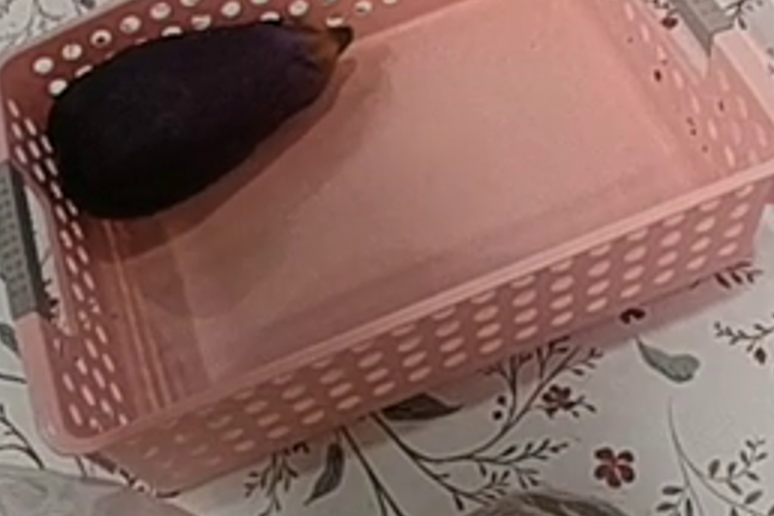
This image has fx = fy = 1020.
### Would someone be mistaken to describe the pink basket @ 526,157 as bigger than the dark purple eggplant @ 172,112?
No.

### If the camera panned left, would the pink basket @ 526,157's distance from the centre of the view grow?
Yes.

